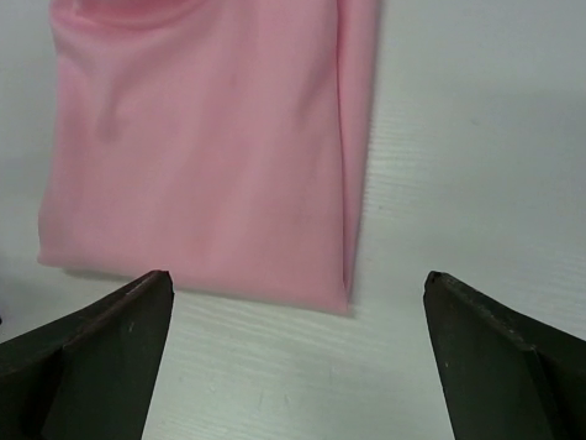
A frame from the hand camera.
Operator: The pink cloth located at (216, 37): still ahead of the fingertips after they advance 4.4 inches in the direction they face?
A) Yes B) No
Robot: A
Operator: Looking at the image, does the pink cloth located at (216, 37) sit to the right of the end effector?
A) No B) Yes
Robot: A
